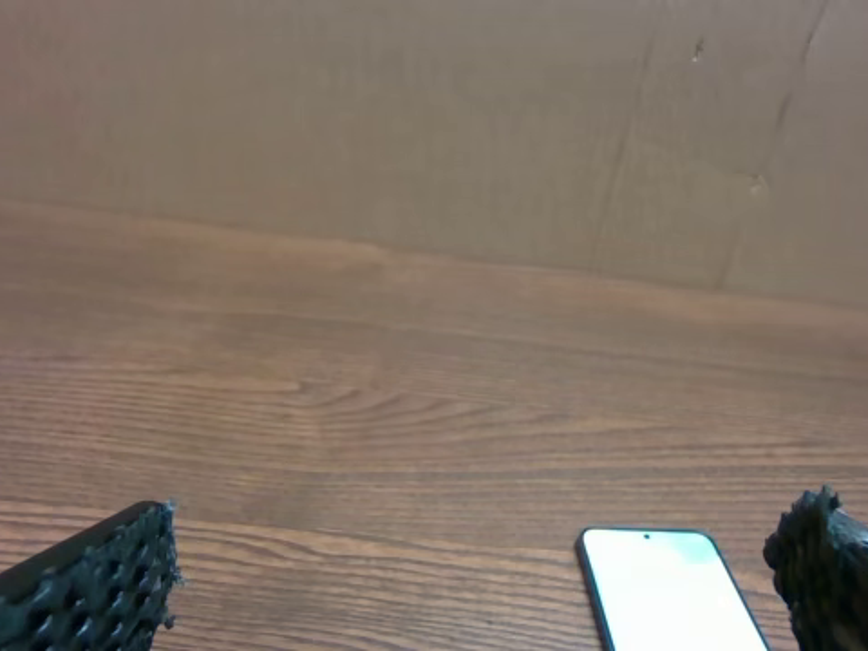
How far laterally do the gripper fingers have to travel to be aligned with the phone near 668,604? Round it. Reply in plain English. From here, 10 centimeters right.
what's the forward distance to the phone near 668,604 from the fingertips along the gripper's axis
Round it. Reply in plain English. 12 centimeters along the approach axis.
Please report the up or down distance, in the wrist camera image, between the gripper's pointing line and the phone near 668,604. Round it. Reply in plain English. Nudge it 17 centimeters down.
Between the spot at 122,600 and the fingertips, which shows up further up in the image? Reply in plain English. The fingertips are further up in the image.
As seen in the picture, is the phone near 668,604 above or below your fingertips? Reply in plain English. The phone near 668,604 appears below the fingertips in the picture.
